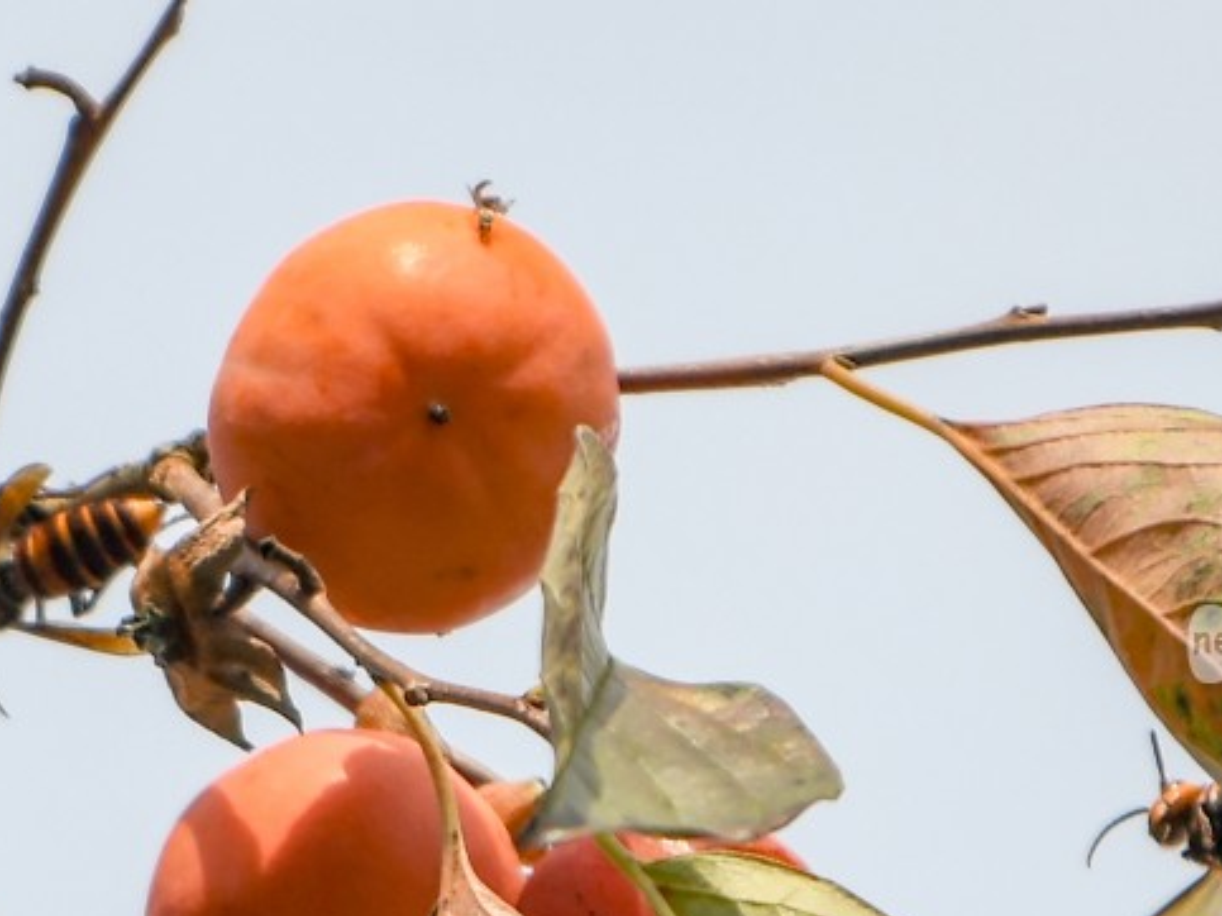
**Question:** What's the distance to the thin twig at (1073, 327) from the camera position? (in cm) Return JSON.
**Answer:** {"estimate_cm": 46.1}

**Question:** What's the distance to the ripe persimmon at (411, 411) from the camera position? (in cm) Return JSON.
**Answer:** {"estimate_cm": 45.6}

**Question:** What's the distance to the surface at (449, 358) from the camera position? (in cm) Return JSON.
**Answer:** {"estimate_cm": 45.7}

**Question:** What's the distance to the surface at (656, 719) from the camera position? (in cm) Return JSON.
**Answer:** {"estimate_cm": 37.5}

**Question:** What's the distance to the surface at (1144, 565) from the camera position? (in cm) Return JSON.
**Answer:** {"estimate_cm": 44.8}

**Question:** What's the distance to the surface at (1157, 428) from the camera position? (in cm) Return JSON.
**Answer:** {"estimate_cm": 45.4}

